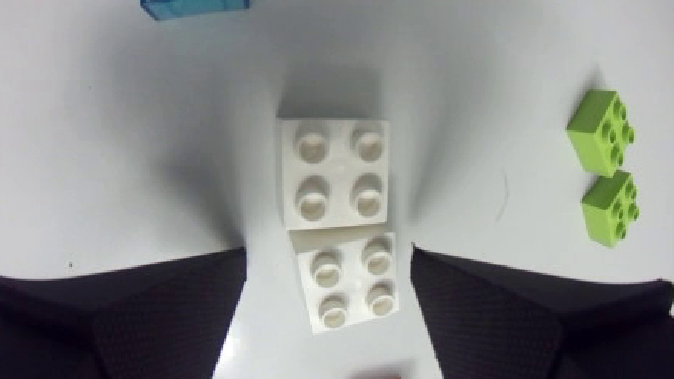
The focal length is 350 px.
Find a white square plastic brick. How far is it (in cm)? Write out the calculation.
Location: (335, 148)
Edge pixels: (281, 174), (387, 174)
Size in the image = 387 - 281 = 106 px
Physical size ~ 3.0 cm
Distance = focal length * physical size / size in the image = 350 * 3.0 / 106 = 9.9 cm
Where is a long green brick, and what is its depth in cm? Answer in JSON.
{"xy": [601, 131], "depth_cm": 12.6}
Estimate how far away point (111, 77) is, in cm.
9.4
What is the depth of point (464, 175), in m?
0.131
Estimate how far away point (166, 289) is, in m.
0.062
